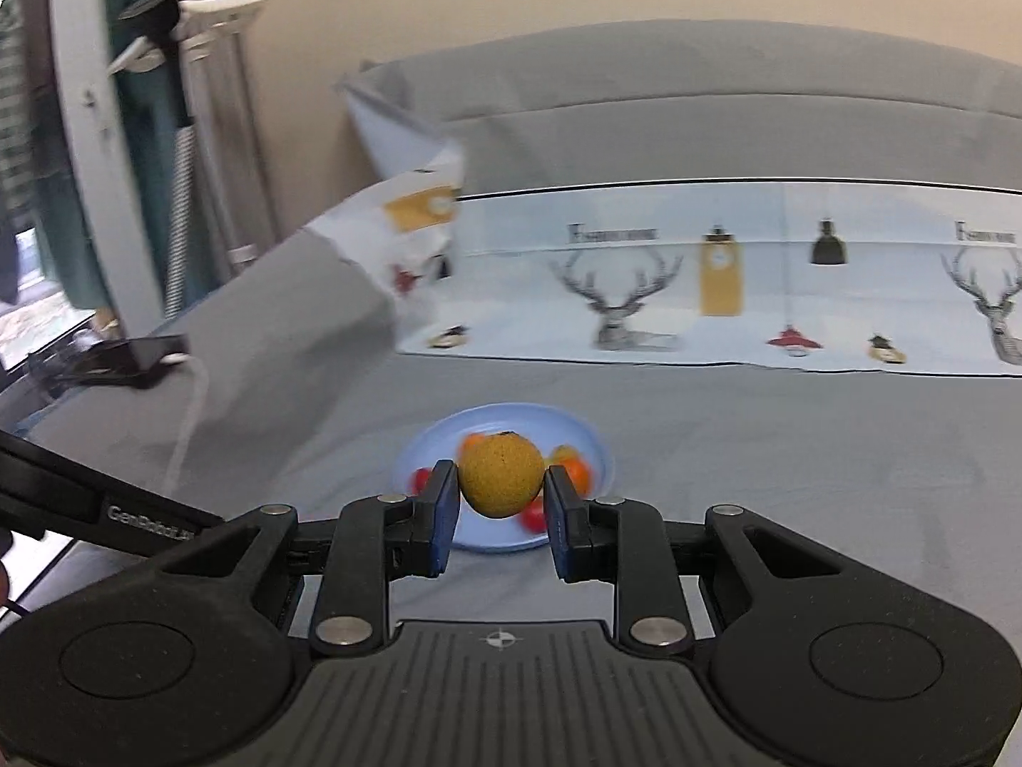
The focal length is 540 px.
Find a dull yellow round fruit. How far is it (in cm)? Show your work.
Location: (501, 471)
Opposite edges: (484, 440), (521, 510)
Size in pixels = √((521 - 484)² + (510 - 440)²) = 79 px
Actual size ≈ 2.0 cm
Distance from the camera = focal length × actual size / size in pixels = 540 × 2.0 / 79 = 13.7 cm
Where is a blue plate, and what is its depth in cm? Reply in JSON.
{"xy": [545, 426], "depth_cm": 54.4}
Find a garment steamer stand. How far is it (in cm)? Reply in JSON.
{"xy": [157, 16], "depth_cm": 59.9}
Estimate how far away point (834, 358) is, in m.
0.590
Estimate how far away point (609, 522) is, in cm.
9.8
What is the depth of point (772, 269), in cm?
68.3
